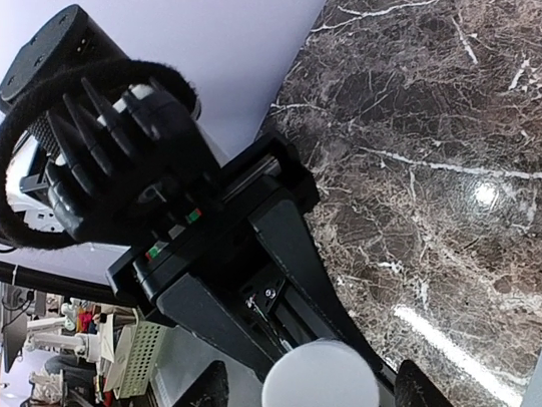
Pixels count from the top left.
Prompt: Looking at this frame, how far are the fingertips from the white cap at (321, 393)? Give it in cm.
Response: About 3.8 cm

